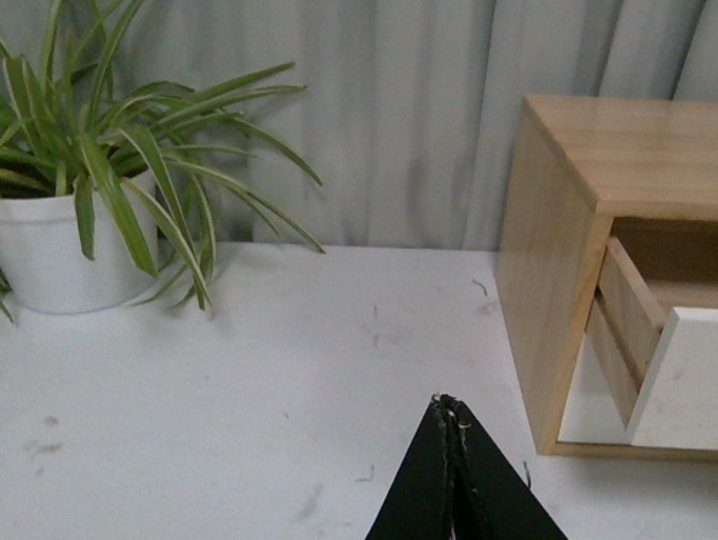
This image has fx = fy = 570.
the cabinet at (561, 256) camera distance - 0.384 m.
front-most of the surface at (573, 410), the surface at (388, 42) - The surface at (573, 410).
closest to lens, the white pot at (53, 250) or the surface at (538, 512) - The surface at (538, 512).
